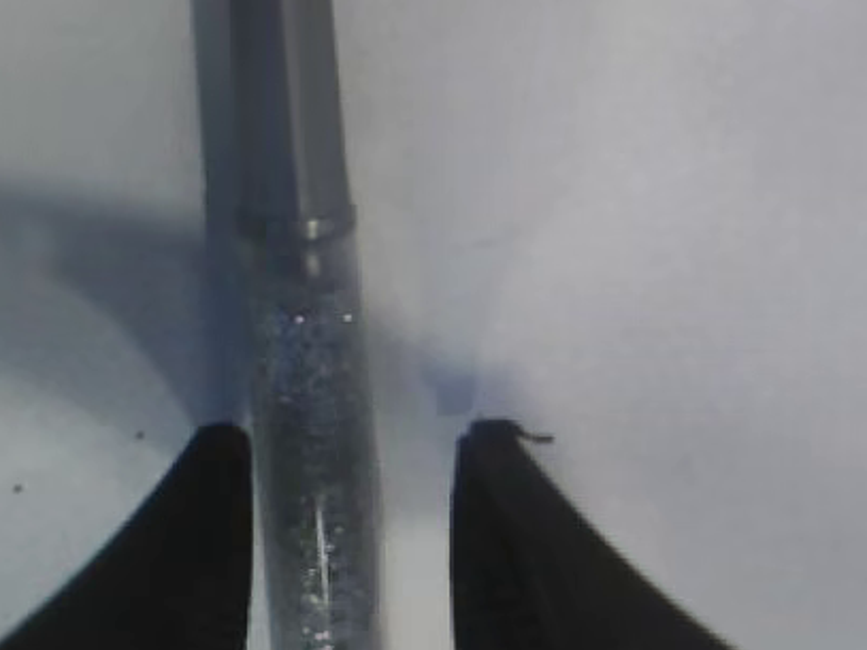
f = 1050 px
Q1. From the tips of the fingers, how far forward along the approach axis is the silver glitter glue pen at (295, 224)? Answer in a sentence.
A1. The axial distance from the jaws to the silver glitter glue pen at (295, 224) is 0.9 cm.

Q2. In the robot's wrist image, does the tool tip move up or down to aim at the silver glitter glue pen at (295, 224)? Answer in a sentence.
A2. Per the wrist feed, pointing the jaws at the silver glitter glue pen at (295, 224) needs a move up.

Q3. Where does the silver glitter glue pen at (295, 224) sit laterally compared with the fingertips? Answer in a sentence.
A3. The left-right offset of the silver glitter glue pen at (295, 224) with respect to the end effector is 0.7 cm left.

